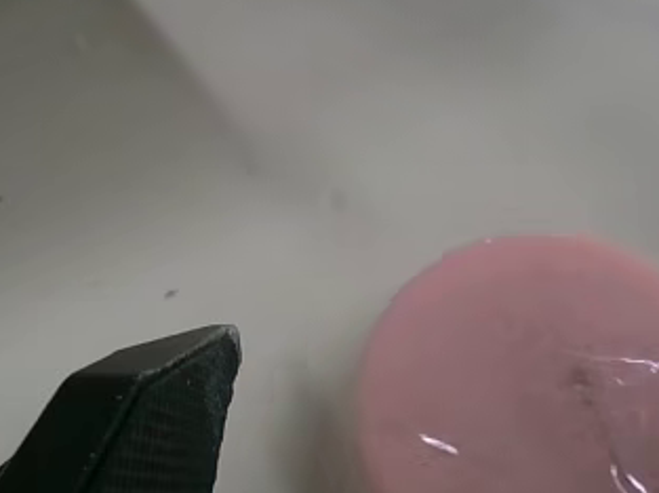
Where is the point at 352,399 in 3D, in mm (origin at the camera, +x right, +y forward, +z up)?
(3, 115, -21)

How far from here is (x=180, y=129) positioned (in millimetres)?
163

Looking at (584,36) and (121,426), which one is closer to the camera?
(121,426)

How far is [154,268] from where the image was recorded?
14.1 centimetres

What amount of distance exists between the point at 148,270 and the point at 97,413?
0.230 feet

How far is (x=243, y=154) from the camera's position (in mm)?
157

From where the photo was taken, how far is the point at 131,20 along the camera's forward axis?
0.186 meters

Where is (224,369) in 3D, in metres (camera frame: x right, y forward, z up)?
(-0.012, 0.096, -0.014)

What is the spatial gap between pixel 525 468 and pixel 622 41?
0.107m

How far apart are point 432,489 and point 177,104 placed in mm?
98

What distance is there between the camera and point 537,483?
0.100 meters

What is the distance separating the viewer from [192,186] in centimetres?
15.3

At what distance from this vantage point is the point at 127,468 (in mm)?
70

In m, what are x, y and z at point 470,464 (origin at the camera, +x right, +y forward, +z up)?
(0.018, 0.102, -0.027)

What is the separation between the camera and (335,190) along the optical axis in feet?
0.487

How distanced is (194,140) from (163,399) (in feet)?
0.295

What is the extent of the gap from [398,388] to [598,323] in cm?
2.9

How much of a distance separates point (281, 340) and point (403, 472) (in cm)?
3.1

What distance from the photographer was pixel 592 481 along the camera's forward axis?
0.323ft

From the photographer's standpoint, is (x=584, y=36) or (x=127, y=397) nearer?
(x=127, y=397)
